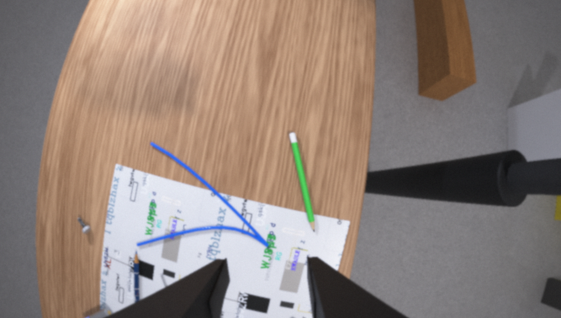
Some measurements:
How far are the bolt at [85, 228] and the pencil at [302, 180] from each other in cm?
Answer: Looks like 31.7 centimetres.
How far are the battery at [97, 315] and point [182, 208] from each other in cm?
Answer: Looks like 23.4 centimetres.
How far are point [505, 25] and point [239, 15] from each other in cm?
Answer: Looks like 201.1 centimetres.
